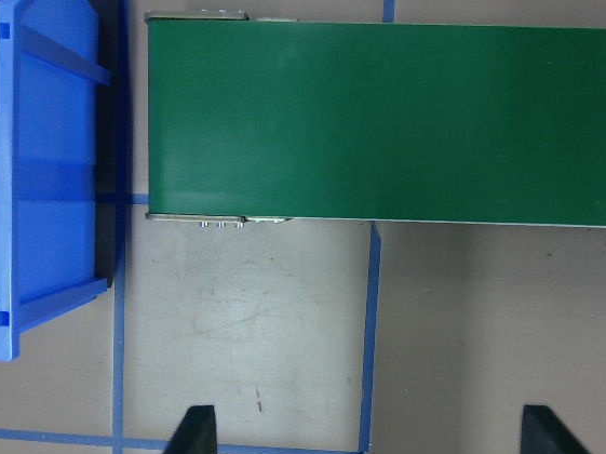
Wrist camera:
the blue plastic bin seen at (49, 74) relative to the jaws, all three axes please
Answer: 9.0 inches to the left, 6.0 inches up, 9.1 inches forward
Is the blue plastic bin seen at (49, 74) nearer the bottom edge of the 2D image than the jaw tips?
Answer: no
